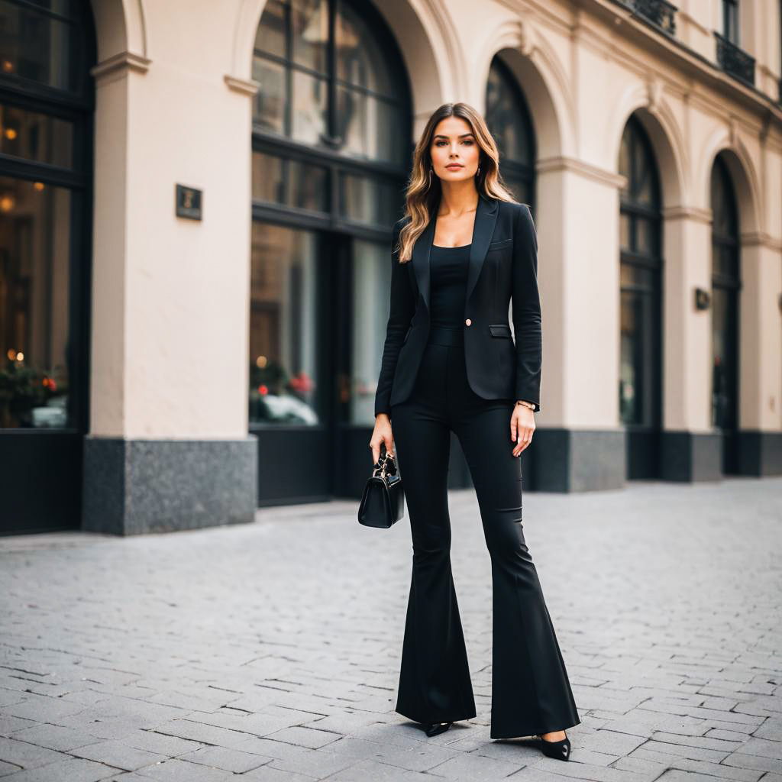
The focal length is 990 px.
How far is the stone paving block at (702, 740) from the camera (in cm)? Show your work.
Opposite edges: (648, 738), (741, 743)
True size ≈ 30.8 cm
Apparent size = √((741 − 648)² + (743 − 738)²) = 93 px
Depth = focal length × true size / apparent size = 990 × 30.8 / 93 = 327.9 cm
